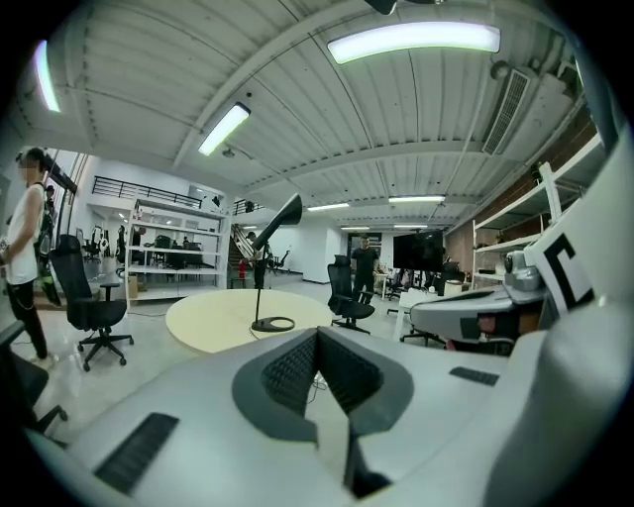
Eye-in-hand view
Next: the lamp at pixel 274,225 or the point at 387,245, which is closer to the camera?
[a] the lamp at pixel 274,225 [b] the point at 387,245
=> a
Next: the point at 312,238 or the point at 384,200, which is closer to the camera?
[a] the point at 312,238 [b] the point at 384,200
=> b
Next: the point at 283,217 or the point at 319,267, which is closer to the camera?
[a] the point at 283,217 [b] the point at 319,267
=> a
Next: the point at 429,224 or the point at 207,280, which is closer to the camera?
[a] the point at 207,280 [b] the point at 429,224
=> a
